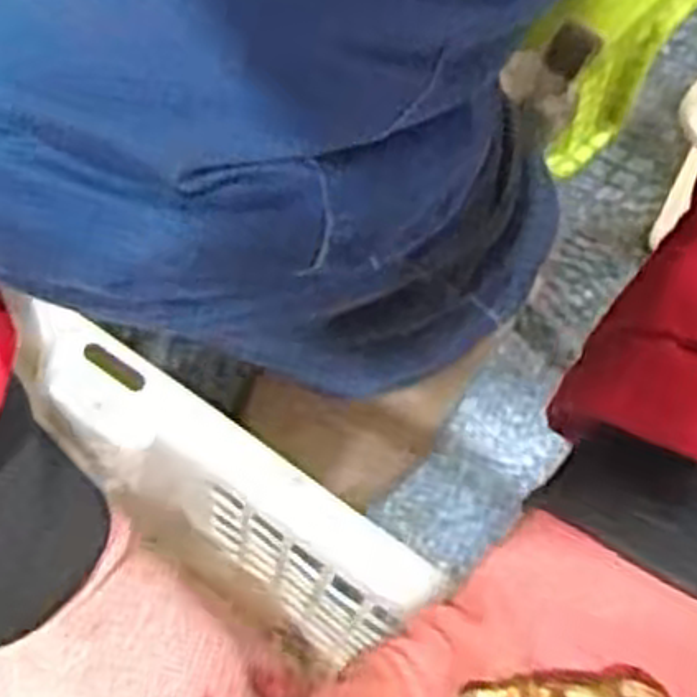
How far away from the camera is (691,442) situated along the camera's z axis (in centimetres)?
27.2

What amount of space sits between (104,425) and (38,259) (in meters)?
0.10

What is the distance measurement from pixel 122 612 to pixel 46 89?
0.18 m

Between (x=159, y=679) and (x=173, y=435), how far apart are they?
0.07m

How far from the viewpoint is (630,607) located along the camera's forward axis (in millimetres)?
287

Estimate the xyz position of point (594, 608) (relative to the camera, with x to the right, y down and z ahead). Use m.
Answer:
(0.059, 0.062, 0.289)

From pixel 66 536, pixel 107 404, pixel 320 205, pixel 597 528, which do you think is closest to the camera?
pixel 320 205

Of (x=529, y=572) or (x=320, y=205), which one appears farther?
(x=529, y=572)

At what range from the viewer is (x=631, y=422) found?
0.28m

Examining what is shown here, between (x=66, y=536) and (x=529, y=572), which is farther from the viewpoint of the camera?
(x=66, y=536)

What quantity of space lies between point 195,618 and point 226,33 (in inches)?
7.70

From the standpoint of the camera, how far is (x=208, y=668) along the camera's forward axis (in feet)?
1.17

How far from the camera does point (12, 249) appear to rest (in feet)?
0.80

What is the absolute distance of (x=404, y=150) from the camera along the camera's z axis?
278 millimetres

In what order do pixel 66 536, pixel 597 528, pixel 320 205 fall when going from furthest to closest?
pixel 66 536, pixel 597 528, pixel 320 205

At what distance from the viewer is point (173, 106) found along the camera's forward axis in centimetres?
23.5

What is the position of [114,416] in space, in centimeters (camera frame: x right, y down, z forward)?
(-6.7, 1.9, 33.7)

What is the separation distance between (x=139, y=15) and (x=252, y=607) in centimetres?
28.6

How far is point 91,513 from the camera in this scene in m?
0.54

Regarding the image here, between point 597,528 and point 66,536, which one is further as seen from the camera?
point 66,536

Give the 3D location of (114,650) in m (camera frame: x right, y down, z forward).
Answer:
(-0.069, 0.088, 0.347)

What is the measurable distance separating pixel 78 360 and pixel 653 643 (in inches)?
6.75

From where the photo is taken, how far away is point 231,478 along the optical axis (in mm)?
337
